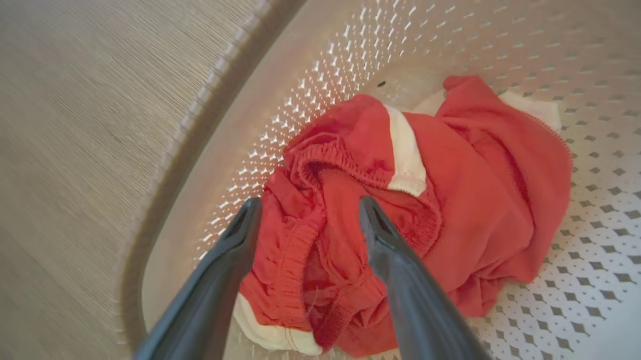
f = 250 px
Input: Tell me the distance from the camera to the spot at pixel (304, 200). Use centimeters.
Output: 18.0 centimeters.
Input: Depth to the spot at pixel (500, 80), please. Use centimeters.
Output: 17.6 centimeters.
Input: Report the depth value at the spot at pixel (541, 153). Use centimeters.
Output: 16.2 centimeters.
